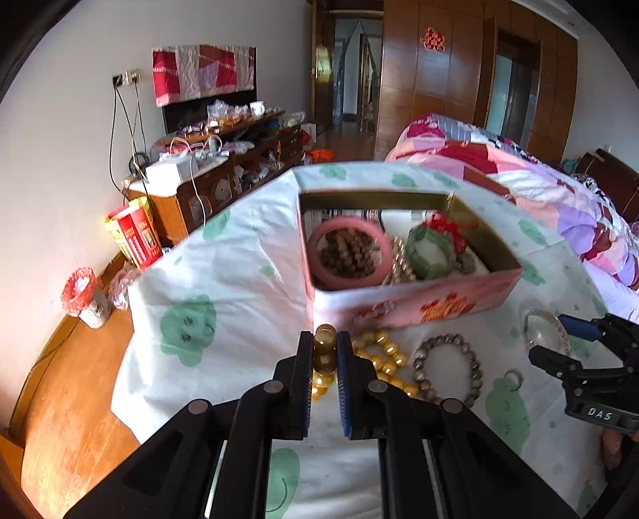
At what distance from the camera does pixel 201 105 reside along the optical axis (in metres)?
1.116

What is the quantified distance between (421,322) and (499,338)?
8.1cm

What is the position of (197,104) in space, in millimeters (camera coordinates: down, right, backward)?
(-1036, -760, -1082)

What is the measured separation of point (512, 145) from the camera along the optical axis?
4.202 ft

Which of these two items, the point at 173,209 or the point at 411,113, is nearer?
the point at 173,209

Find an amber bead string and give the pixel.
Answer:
(380,355)

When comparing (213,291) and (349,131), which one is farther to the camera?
(349,131)

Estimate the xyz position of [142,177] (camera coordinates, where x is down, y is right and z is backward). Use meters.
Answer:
(-0.484, -0.887, -0.901)

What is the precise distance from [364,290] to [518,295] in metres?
0.201

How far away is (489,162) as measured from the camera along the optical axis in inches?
27.00

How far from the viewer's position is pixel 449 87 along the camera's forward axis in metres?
1.979

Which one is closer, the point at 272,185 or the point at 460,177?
the point at 272,185

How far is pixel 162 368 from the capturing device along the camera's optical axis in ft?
0.415

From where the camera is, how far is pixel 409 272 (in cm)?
21.7

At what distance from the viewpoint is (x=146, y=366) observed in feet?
0.412

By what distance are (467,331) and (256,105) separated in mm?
1658

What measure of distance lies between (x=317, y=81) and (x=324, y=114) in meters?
0.633

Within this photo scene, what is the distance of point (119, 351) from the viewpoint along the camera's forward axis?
739 mm
